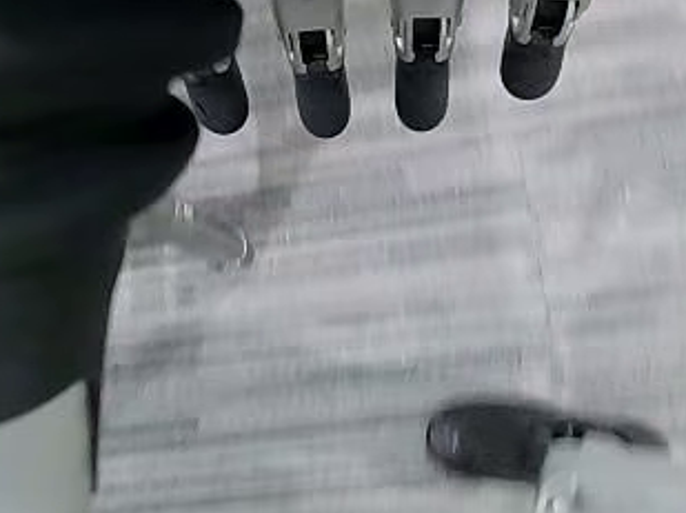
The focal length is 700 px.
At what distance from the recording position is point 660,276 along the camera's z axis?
57.4 cm

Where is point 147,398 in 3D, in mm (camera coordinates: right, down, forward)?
(-179, 130, 659)

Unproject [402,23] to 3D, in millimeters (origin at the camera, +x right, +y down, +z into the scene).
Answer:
(13, -50, 147)

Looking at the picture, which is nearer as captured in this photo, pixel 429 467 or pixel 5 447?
pixel 5 447

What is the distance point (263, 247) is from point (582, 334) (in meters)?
0.287

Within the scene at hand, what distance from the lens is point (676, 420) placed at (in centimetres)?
56.6

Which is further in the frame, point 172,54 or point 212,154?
point 212,154

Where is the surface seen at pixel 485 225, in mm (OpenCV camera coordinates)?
(123, -27, 604)

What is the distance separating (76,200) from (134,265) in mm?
637

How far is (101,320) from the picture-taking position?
7.3 cm

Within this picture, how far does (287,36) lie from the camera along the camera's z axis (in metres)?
0.161

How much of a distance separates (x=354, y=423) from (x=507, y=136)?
0.925 ft

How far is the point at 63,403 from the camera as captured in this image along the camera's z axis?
0.232 feet

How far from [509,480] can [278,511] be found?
0.199 m

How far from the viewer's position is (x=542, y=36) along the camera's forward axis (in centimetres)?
14.5

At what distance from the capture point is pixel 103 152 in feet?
0.198

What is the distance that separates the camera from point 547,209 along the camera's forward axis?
59.5cm

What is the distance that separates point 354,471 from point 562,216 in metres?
0.281

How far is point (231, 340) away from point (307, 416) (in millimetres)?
96

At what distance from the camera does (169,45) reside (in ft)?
0.195
